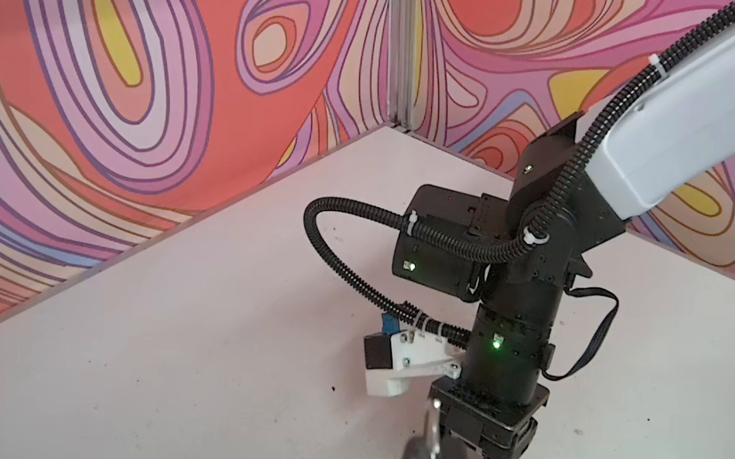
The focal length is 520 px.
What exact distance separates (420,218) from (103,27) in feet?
1.459

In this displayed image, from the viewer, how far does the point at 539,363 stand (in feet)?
1.219

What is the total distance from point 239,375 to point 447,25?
60.6 centimetres

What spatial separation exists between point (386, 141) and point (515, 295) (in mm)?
577

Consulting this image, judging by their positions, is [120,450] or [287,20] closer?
[120,450]

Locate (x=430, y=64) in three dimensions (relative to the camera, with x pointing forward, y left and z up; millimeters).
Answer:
(910, -119, 282)

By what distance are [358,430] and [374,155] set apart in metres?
0.476

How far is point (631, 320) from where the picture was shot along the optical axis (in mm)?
565

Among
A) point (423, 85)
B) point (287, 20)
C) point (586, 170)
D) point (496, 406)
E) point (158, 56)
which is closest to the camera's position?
point (586, 170)

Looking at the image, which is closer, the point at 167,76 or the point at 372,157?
the point at 167,76

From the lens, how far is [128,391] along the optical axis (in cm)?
53.0

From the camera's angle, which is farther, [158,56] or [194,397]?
[158,56]

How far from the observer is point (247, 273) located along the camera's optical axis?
2.131ft

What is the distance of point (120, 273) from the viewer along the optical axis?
0.658 metres

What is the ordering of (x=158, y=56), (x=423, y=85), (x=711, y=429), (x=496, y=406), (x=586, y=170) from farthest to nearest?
(x=423, y=85)
(x=158, y=56)
(x=711, y=429)
(x=496, y=406)
(x=586, y=170)

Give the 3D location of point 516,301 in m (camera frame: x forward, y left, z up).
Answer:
(0.363, -0.108, -0.047)

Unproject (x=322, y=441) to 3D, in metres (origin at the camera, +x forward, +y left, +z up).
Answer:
(0.480, 0.035, -0.170)

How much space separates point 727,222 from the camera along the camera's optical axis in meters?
0.656

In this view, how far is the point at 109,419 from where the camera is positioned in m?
0.509

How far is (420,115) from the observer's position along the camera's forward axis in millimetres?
978

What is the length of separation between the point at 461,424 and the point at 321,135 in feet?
1.994

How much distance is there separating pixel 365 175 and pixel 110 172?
34.0 cm

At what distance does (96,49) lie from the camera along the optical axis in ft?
1.971
